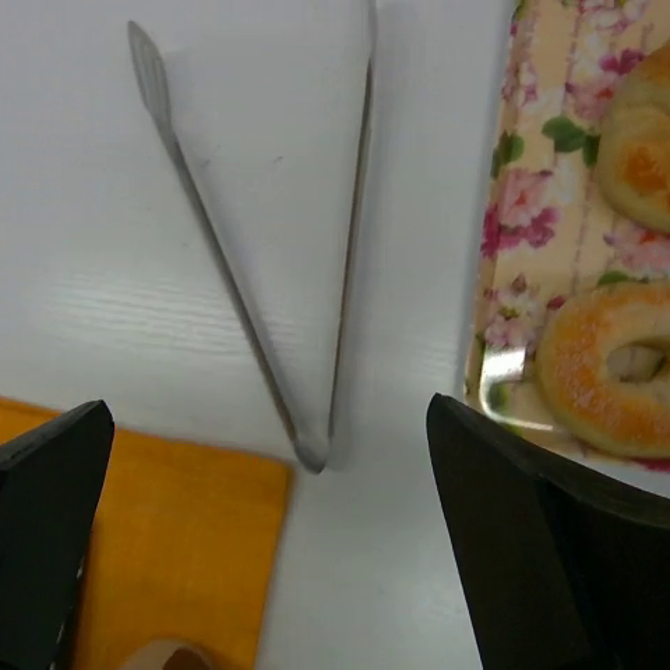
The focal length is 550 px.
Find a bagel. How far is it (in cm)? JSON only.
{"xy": [667, 415], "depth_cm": 24.7}
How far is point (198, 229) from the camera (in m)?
0.331
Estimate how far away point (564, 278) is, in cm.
29.0
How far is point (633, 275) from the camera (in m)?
0.283
